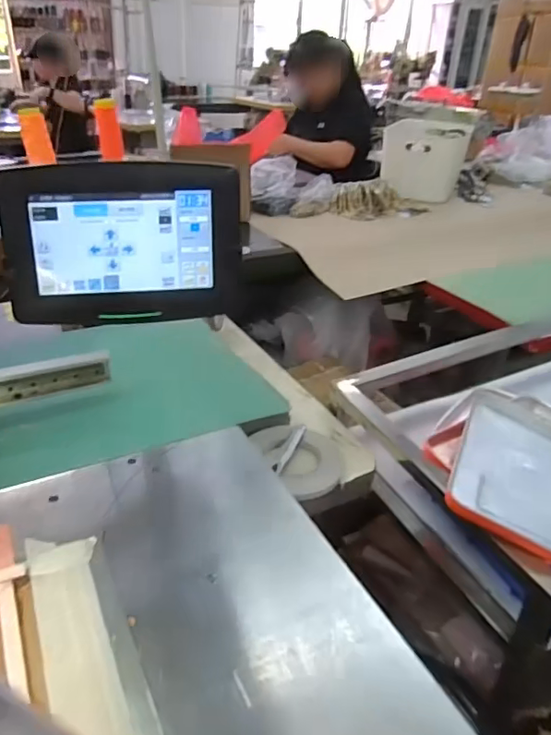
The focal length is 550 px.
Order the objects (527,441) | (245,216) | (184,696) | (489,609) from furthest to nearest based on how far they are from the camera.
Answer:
(245,216) → (527,441) → (489,609) → (184,696)

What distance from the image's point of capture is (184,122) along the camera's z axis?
4.398ft

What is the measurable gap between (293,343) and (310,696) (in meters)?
0.979

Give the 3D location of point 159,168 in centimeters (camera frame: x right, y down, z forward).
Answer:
(-9.9, -17.0, 45.2)

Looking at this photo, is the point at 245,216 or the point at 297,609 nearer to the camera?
the point at 297,609

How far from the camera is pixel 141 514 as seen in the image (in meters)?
0.501

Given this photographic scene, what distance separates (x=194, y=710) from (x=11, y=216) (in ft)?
1.289

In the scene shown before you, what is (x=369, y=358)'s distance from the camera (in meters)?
1.357

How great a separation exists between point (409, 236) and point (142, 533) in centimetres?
130.6

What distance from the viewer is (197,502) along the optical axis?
1.675 ft

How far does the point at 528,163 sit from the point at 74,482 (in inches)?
75.32

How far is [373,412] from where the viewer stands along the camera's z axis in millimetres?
780

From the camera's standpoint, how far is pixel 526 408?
80.4 cm

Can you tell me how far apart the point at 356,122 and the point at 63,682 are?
6.855 feet

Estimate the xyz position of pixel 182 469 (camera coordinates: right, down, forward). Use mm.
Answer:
(-94, 101, 544)

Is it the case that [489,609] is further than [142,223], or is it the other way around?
[489,609]

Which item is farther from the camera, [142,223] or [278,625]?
[142,223]

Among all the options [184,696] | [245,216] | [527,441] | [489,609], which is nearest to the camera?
[184,696]

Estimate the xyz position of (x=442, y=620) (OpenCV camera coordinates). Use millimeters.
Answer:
(240, 366, 827)

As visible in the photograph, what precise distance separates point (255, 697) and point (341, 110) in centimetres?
205.0

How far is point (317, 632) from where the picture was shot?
421 mm

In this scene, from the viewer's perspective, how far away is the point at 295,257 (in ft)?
4.365

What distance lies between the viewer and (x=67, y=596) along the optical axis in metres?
0.425
